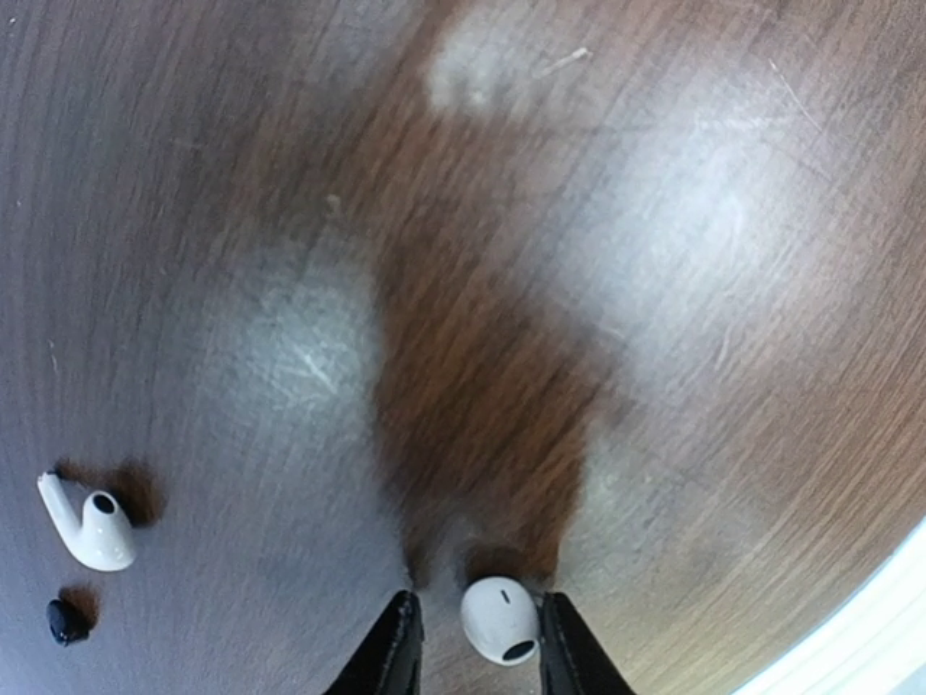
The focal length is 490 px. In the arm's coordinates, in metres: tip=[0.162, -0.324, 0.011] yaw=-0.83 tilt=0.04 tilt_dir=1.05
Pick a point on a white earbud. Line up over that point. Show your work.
White earbud: at (497, 611)
Going straight down, the gripper lands at: (480, 614)
Gap right in the image ≈ 0.003 m
Gap up in the image ≈ 0.008 m
Image right, in the arm's axes = (cos(yaw), sin(yaw)) = (cos(-0.83), sin(-0.83)) = (0.675, -0.738)
Image up, in the arm's axes = (-sin(yaw), cos(yaw)) = (0.738, 0.675)
Move = gap right × image right + gap up × image up = 0.003 × (0.675, -0.738) + 0.008 × (0.738, 0.675) = (0.008, 0.003) m
New position = tip + move = (0.162, -0.324) + (0.008, 0.003) = (0.170, -0.321) m
Distance to move = √(0.008² + 0.003²) = 0.009 m
Lined up already (within 0.02 m)? 0.009 < 0.02, so yes
